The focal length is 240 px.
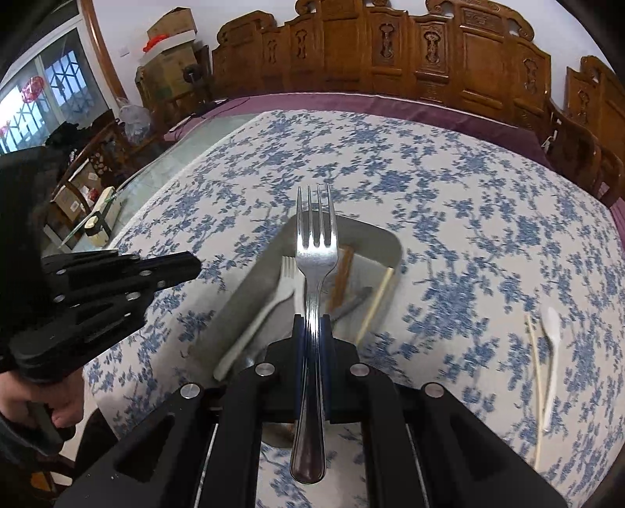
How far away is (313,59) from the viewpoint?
959 millimetres

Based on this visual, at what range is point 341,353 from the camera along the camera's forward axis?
93mm

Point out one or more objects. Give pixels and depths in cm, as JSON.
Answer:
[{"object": "long stainless steel fork", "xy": [314, 281], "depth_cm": 13.8}, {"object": "shallow grey rectangular tray", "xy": [250, 289], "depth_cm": 22.7}]

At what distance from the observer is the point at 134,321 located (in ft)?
0.333

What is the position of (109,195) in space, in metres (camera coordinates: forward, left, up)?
(0.441, 0.522, 0.176)

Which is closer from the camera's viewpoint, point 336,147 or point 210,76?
point 336,147

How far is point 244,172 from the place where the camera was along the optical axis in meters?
0.430

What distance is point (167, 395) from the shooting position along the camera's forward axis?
8.11 inches

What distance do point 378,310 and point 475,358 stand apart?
0.375 ft

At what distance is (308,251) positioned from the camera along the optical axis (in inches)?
5.79

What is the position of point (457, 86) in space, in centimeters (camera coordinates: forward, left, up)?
(70.0, -65.2, 79.3)

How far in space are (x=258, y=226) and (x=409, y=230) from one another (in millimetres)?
202

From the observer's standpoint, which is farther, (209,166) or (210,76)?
(210,76)

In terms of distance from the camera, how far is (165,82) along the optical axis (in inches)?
43.88

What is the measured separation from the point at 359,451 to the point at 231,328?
16.5cm

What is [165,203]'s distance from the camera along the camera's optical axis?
43.8 cm

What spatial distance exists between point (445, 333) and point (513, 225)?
212 millimetres

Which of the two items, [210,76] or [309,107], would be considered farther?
[210,76]
